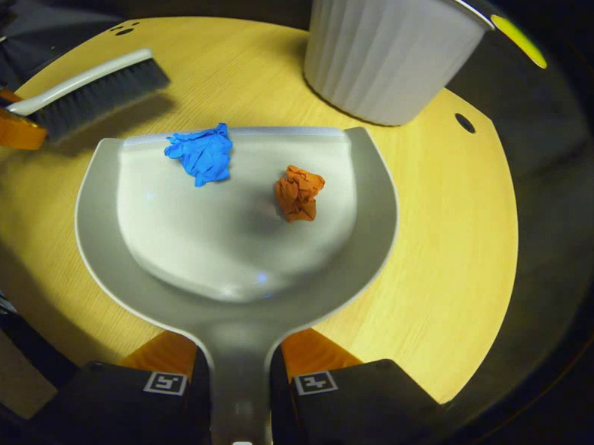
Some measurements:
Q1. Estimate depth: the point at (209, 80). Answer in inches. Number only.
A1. 7.5

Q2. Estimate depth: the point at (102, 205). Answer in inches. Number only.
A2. 4.9

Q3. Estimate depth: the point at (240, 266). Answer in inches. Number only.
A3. 5.8

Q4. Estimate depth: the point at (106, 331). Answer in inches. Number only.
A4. 4.5

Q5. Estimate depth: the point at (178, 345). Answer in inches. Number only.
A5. 3.6

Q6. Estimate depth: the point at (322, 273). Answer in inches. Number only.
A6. 6.0

